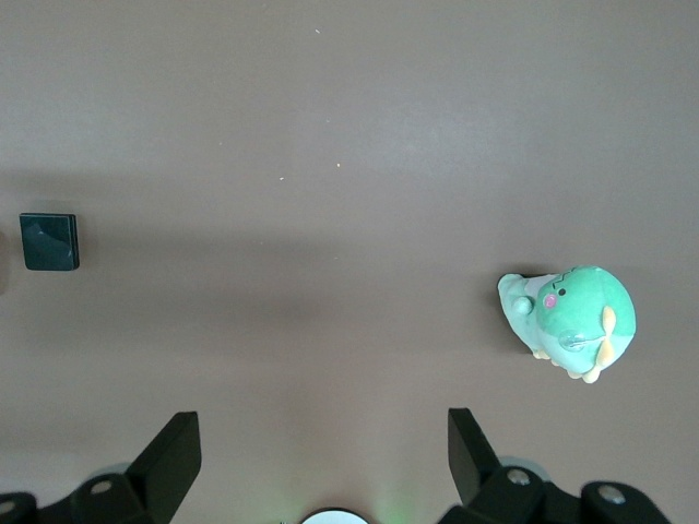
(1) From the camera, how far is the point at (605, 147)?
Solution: 58.9 cm
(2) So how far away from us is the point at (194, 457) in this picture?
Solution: 14.5 cm
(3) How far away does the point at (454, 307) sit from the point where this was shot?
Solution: 63.8 cm
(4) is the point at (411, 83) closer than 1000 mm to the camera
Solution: yes
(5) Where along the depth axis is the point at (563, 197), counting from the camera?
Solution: 60.4 cm
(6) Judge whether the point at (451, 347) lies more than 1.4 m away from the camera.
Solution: no
